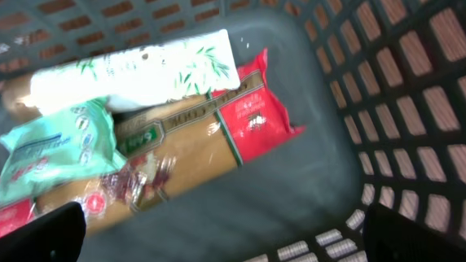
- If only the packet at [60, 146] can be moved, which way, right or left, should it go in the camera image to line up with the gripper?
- Right
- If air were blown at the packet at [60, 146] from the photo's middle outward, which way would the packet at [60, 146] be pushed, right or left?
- Left
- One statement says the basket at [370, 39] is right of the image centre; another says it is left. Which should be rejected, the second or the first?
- The second
